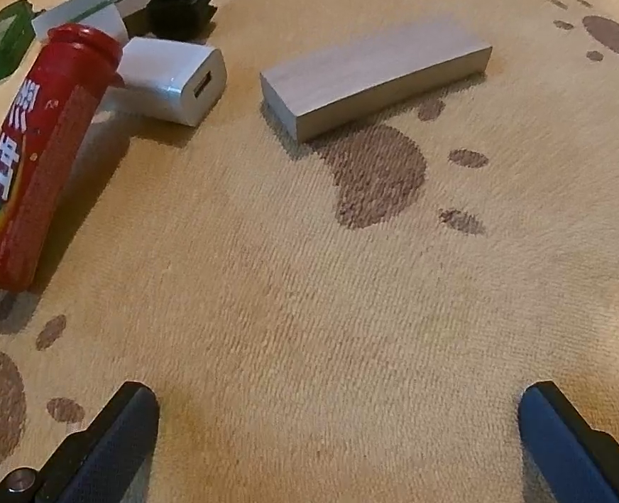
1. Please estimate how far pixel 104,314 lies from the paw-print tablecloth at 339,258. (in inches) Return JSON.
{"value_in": 3.0}
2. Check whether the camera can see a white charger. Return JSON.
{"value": true}
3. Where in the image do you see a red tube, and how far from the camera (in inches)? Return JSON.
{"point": [37, 158], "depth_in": 4.6}
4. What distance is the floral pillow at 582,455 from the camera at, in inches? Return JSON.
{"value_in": null}
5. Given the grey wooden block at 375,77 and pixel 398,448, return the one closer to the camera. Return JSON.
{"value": "pixel 398,448"}
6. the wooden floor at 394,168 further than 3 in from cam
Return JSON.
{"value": null}
